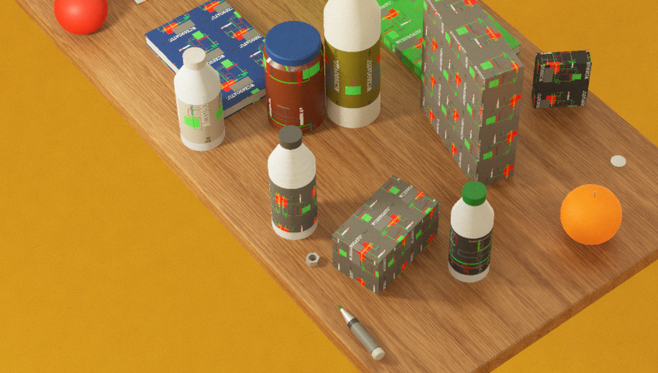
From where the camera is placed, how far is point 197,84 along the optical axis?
87.16 inches

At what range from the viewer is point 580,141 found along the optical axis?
7.550ft

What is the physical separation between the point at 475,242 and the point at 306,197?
0.226m

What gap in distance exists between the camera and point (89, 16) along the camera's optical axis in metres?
2.407

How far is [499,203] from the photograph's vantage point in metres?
2.232

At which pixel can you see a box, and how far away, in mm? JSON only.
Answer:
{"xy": [561, 78], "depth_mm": 2299}

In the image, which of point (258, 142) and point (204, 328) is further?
point (204, 328)

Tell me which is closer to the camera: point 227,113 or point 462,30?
point 462,30

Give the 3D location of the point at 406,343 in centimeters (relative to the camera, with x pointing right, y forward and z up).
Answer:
(9.7, 208.8, -19.7)

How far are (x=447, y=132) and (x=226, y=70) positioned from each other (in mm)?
337

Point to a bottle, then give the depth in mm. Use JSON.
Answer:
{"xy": [471, 234], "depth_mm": 2072}

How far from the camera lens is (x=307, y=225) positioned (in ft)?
7.167

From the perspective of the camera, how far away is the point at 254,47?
2.406m

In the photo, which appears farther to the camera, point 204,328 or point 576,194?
point 204,328

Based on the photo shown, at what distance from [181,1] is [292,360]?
3.088 ft

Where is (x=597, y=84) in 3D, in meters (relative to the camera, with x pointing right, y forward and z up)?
(0.588, 3.655, 0.224)

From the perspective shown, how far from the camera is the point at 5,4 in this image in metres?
3.853

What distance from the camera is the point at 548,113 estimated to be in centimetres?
233.7

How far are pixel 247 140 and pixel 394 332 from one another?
0.381 meters
